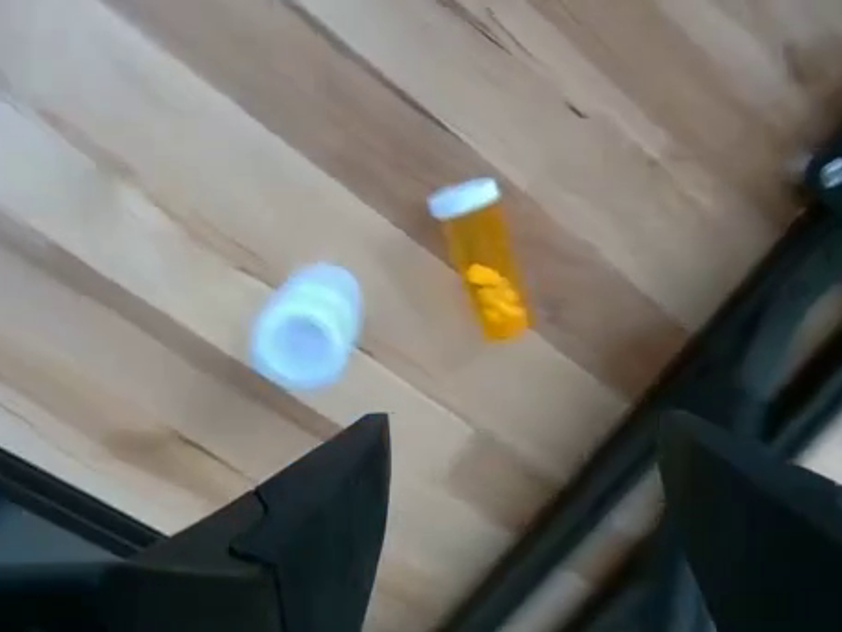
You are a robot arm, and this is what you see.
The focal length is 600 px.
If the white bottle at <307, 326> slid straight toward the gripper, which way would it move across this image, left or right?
right
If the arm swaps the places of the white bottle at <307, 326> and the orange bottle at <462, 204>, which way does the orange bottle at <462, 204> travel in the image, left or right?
left
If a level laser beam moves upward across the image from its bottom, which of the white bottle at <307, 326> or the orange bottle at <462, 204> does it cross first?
the white bottle
